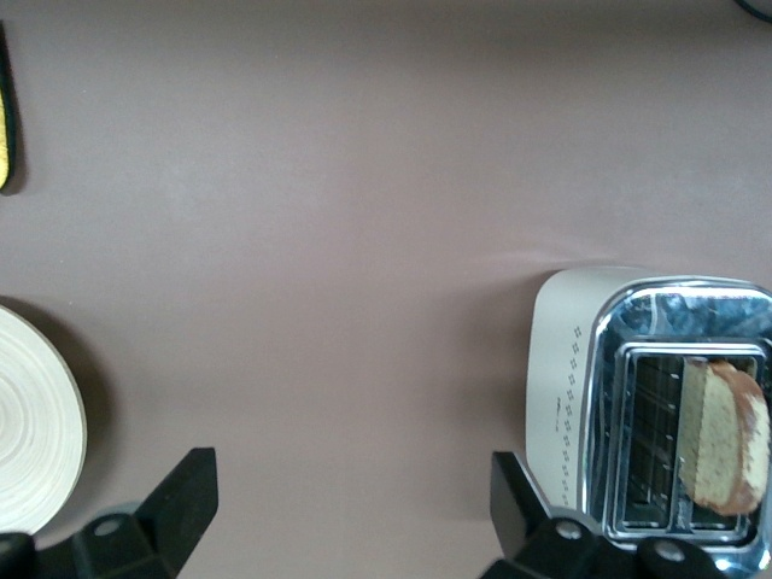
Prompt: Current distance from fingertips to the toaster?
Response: 25.3 cm

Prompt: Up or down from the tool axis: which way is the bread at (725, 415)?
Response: down

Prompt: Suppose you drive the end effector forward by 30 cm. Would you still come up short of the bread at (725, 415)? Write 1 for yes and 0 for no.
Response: 0

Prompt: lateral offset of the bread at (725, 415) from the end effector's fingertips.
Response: right by 24.8 cm

